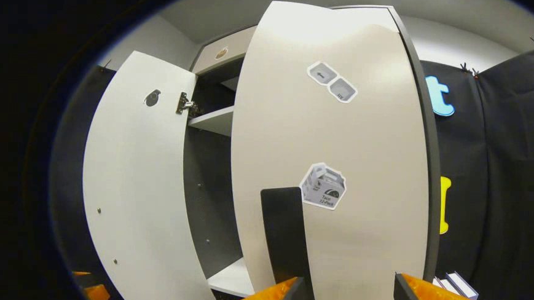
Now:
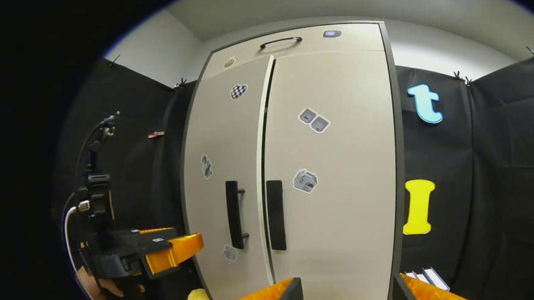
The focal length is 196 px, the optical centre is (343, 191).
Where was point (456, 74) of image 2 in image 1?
[463, 66]
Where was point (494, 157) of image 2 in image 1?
[509, 150]
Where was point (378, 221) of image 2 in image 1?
[413, 230]
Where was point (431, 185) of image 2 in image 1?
[447, 181]
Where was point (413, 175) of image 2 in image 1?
hidden
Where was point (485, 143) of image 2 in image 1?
[498, 136]
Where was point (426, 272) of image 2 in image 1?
[449, 277]
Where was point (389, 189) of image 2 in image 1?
[425, 189]
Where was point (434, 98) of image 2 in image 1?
[444, 89]
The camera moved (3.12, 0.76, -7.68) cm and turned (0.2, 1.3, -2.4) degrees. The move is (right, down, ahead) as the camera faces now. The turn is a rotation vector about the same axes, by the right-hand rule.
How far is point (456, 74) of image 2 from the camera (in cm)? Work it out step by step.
Same point in image 1: (463, 66)
Lens distortion: too large to triangulate
Estimated depth ~ 95.2 cm
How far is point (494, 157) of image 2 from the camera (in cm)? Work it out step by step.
Same point in image 1: (509, 150)
Lens distortion: too large to triangulate
Estimated depth ~ 80.1 cm
